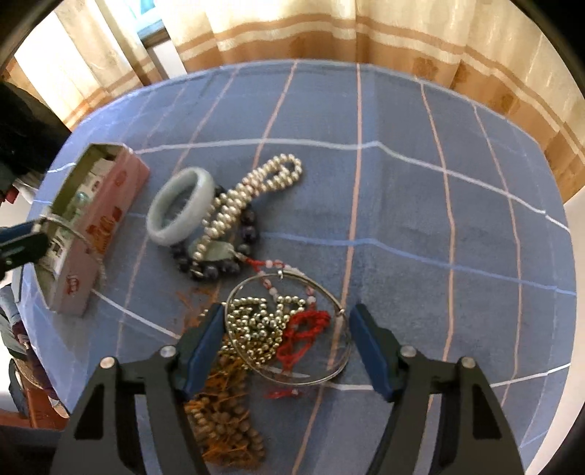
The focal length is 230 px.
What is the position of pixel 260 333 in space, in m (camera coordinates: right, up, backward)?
(-0.017, -0.053, -0.135)

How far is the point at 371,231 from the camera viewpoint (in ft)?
0.492

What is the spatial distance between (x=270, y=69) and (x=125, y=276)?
321mm

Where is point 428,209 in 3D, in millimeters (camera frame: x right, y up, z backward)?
(113, 32, -151)

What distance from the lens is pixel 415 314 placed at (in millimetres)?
128

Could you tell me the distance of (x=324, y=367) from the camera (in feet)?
0.409

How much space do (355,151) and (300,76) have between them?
158 mm

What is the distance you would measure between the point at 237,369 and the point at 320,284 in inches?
3.09

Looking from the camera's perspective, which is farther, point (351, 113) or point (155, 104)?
point (155, 104)

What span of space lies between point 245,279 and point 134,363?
0.096 meters

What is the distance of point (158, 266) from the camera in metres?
0.168

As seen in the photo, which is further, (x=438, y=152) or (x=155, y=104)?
(x=155, y=104)

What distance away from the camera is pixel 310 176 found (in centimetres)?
17.3

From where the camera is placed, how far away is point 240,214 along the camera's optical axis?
161 millimetres

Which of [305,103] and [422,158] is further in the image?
[305,103]

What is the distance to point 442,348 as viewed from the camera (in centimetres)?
11.6

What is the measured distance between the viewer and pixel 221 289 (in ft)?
0.505
